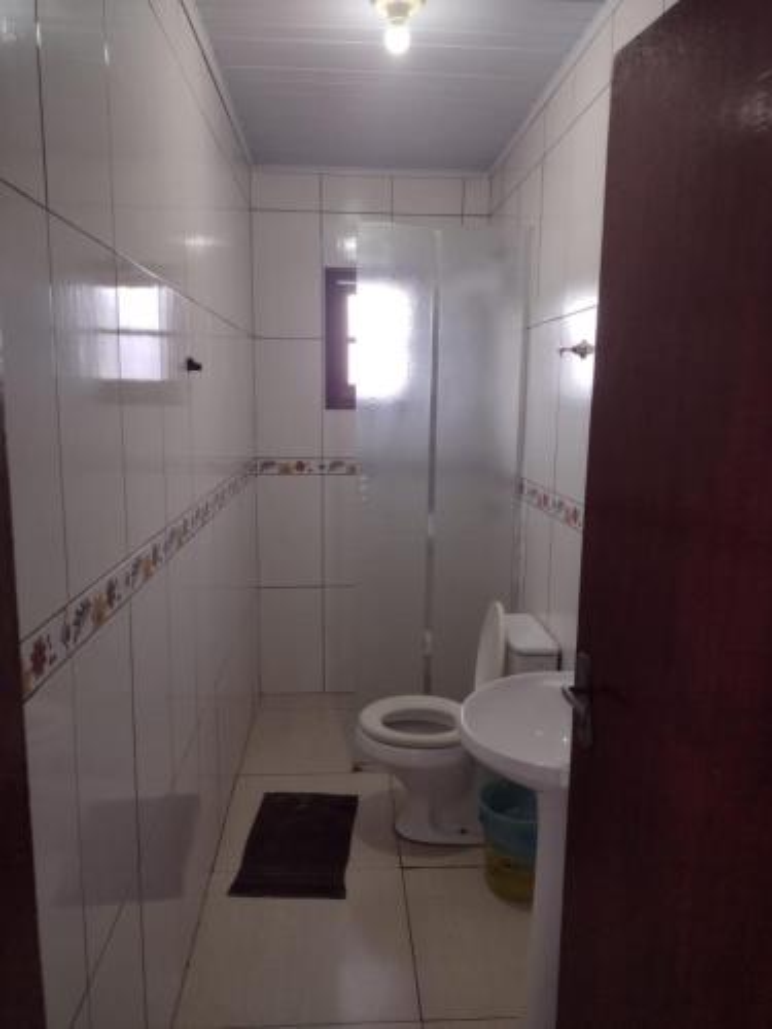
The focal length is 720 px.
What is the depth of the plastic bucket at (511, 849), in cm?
204.5
